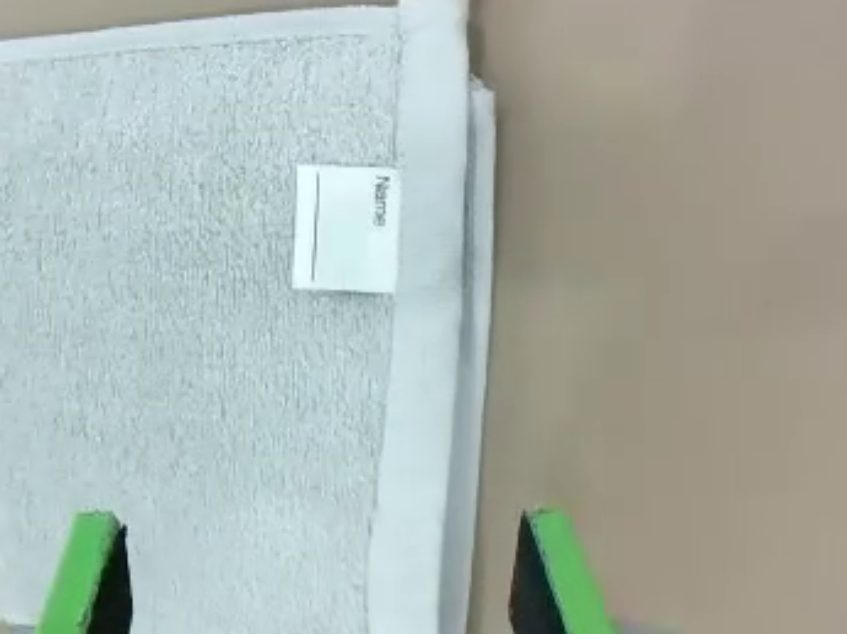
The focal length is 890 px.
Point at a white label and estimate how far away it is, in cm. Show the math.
Position in the image: (340, 229)
Opposite edges: (344, 290), (349, 167)
Size in pixels = sqrt((349 - 344)**2 + (290 - 167)**2) = 123 px
True size ~ 3.1 cm
Depth = focal length * true size / size in pixels = 890 * 3.1 / 123 = 22.4 cm
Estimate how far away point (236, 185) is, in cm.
23.6
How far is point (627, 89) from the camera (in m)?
0.20
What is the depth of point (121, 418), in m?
0.26
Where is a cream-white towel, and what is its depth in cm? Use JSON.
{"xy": [42, 325], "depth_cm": 26.4}
